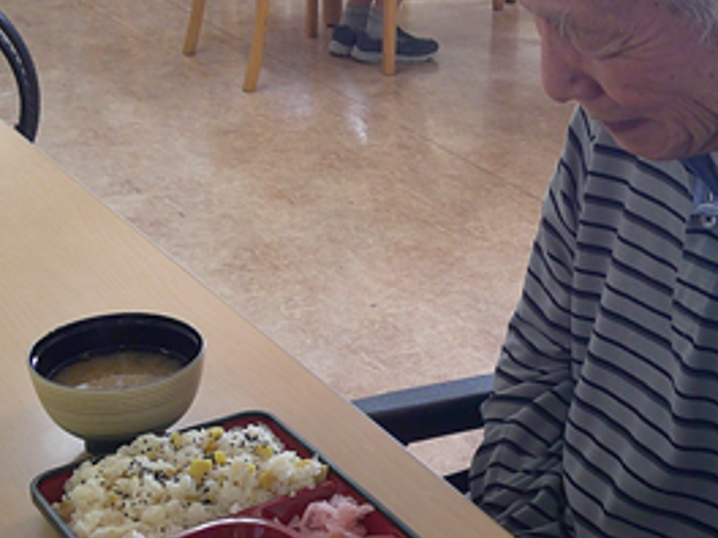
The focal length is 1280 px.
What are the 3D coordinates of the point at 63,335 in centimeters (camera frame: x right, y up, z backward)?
(-21, -5, -94)

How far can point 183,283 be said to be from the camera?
1159mm

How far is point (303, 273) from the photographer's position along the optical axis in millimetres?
2999

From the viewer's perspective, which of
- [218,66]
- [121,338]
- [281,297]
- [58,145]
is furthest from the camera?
[218,66]

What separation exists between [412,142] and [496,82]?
27.9 inches

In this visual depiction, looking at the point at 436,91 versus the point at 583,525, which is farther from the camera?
the point at 436,91

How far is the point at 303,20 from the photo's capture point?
17.1 feet

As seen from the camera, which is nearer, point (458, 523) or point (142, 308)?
point (458, 523)

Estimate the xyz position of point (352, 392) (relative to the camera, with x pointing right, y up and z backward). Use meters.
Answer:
(-0.01, -0.24, -2.50)

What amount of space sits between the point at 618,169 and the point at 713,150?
0.61 feet

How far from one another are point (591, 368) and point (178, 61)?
3.70m

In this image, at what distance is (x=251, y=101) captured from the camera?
4187 millimetres

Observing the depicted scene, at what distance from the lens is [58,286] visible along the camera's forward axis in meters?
1.15

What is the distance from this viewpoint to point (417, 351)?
2.63m

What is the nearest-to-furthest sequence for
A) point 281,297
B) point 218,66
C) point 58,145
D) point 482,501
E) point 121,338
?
point 121,338 < point 482,501 < point 281,297 < point 58,145 < point 218,66

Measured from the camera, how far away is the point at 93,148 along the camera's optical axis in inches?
148

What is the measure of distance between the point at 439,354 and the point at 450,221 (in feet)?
2.40

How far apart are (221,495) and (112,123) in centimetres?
322

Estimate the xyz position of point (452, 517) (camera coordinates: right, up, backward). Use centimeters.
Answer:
(6, -17, -86)

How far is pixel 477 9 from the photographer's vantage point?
536cm

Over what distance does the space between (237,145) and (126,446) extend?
9.71 ft

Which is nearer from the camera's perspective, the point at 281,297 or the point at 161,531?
the point at 161,531

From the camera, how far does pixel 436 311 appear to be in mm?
2807
